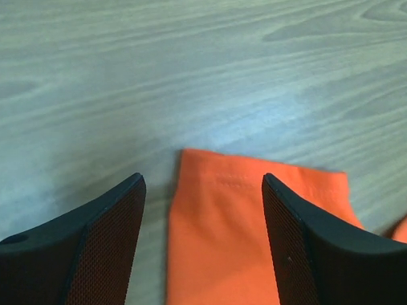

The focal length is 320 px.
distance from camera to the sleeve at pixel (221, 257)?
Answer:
Estimated at 208 millimeters.
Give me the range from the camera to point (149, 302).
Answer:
Roughly 193 millimeters from the viewpoint.
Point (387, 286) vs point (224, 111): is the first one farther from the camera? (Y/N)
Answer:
N
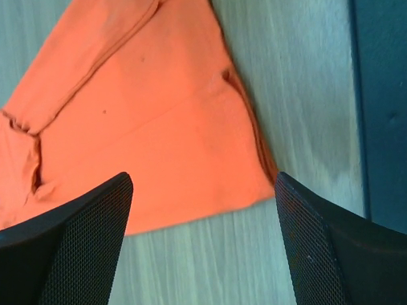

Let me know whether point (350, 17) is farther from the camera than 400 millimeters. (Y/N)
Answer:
N
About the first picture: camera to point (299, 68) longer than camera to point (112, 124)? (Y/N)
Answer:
Y
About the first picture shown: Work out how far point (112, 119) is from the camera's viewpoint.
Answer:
Point (112, 119) sits about 188 millimeters away.
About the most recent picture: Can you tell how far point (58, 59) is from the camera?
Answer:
Maybe 379 millimeters.
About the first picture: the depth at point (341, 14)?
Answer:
It's roughly 245 millimeters from the lens.
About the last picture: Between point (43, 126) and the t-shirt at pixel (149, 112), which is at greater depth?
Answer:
Point (43, 126) is further.
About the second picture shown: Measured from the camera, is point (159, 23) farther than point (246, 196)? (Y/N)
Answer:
Y
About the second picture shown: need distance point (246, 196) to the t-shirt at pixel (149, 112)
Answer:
About 124 millimeters.
